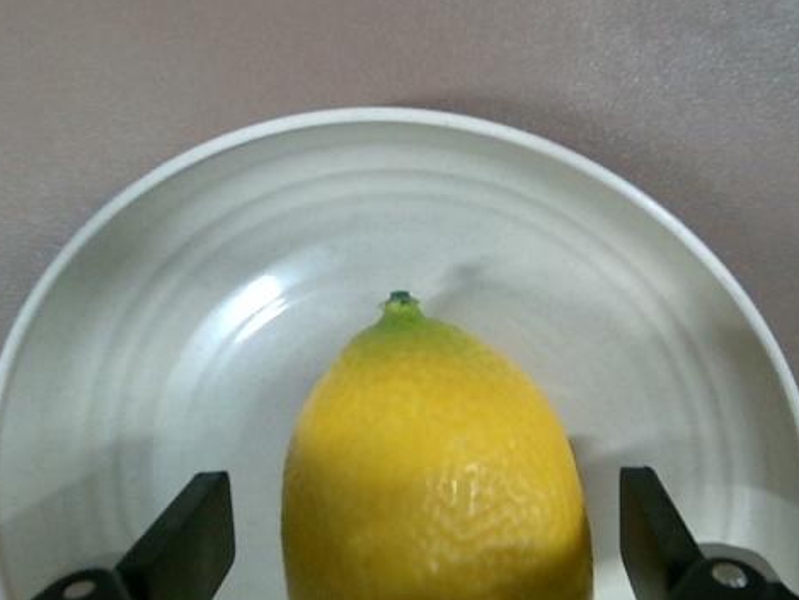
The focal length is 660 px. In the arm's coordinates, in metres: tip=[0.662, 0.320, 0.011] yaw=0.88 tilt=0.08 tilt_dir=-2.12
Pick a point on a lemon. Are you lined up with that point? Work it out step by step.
Lemon: pixel (433, 491)
Spot straight below the gripper: (427, 478)
Error right in the image ~ 0.008 m
Error up in the image ~ 0.021 m
Image right, in the arm's axes = (cos(yaw), sin(yaw)) = (cos(0.88), sin(0.88)) = (0.637, 0.771)
Image up, in the arm's axes = (-sin(yaw), cos(yaw)) = (-0.771, 0.637)
Move = error right * image right + error up * image up = 0.008 * (0.637, 0.771) + 0.021 * (-0.771, 0.637) = (-0.011, 0.020) m
Target = tip + move = (0.662, 0.320) + (-0.011, 0.020) = (0.651, 0.340) m
Length of the move = sqrt((-0.011)**2 + 0.020**2) = 0.023 m
Lined up (within 0.02 m)? 0.023 >= 0.02, so no
